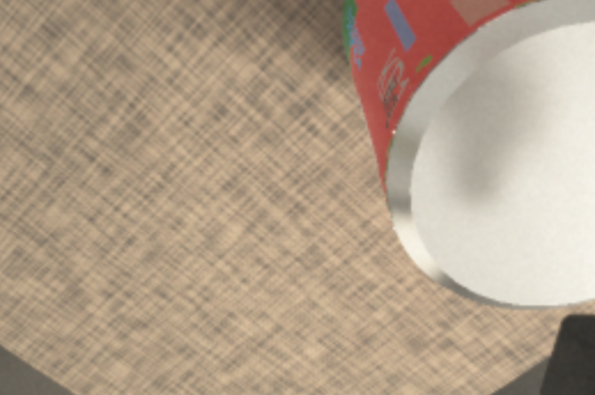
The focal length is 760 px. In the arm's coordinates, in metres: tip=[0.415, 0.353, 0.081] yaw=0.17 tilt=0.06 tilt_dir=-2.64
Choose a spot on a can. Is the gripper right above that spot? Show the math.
Can: at (534, 111)
Where the gripper would land: (244, 52)
Offset right in the picture ≈ 0.055 m
Offset up in the picture ≈ 0.028 m (measured parallel to the ground, though from here the point appears below the landing spot)
Picture right, in the arm's axes = (cos(yaw), sin(yaw)) = (cos(0.17), sin(0.17)) = (0.986, 0.169)
Picture up, in the arm's axes = (-sin(yaw), cos(yaw)) = (-0.169, 0.986)
Move = offset right × picture right + offset up × picture up = 0.055 × (0.986, 0.169) + 0.028 × (-0.169, 0.986) = (0.049, 0.037) m
Goal = tip + move = (0.415, 0.353) + (0.049, 0.037) = (0.464, 0.390) m
Length of the move = √(0.049² + 0.037²) = 0.061 m
Lined up (within 0.02 m)? 0.061 ≥ 0.02, so no
